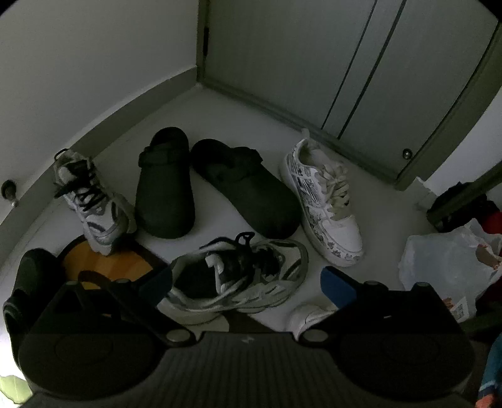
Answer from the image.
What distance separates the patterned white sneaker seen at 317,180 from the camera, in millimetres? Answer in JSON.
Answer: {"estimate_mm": 429}
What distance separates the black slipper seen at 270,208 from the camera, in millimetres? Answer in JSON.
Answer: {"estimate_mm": 431}
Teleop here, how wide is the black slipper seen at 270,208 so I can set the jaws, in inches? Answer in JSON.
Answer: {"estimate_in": 3.8}
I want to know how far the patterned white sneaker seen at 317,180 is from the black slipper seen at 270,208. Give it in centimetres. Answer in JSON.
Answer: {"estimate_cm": 10.5}
